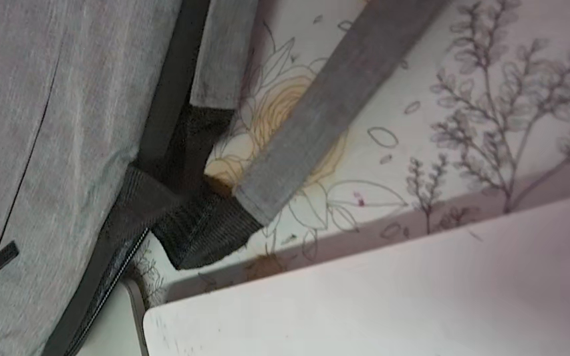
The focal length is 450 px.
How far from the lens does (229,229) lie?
0.177 metres

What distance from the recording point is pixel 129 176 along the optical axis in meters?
0.174

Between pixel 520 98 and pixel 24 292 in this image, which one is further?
pixel 24 292

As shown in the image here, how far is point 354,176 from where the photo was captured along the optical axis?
17.0 centimetres

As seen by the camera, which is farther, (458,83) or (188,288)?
(188,288)

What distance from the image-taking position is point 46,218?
0.202m

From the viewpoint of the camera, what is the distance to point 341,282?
0.169 metres

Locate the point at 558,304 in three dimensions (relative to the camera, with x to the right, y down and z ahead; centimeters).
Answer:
(6.8, 3.2, 14.3)

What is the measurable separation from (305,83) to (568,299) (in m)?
0.096

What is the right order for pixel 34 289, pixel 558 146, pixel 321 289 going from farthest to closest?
pixel 34 289 > pixel 321 289 > pixel 558 146

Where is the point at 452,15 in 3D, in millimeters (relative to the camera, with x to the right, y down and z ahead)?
(44, -43, 154)

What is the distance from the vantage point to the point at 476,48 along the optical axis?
0.497ft

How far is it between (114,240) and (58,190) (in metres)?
0.044

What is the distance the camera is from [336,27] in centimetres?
17.0

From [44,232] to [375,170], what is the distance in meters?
0.153

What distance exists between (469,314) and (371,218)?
0.038m

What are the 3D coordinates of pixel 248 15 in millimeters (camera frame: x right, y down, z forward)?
(-14, -53, 166)

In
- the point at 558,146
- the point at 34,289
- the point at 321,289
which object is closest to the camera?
the point at 558,146

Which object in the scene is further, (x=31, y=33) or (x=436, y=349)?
(x=31, y=33)

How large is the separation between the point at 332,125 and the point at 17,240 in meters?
0.169

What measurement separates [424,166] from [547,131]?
29mm

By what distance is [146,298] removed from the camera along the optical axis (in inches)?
8.95

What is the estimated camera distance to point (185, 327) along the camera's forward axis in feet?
0.655
